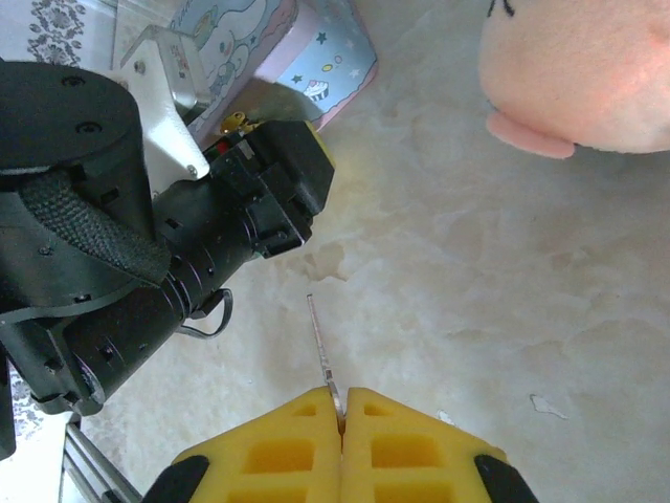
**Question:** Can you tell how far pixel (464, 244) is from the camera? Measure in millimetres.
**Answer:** 221

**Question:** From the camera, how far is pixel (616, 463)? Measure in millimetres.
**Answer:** 168

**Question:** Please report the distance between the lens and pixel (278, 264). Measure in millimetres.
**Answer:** 329

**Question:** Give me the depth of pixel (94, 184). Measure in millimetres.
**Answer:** 109

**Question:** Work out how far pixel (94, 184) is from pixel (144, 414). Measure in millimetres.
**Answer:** 453

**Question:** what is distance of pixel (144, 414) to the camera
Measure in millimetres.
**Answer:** 480

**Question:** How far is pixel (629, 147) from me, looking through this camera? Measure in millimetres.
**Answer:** 131

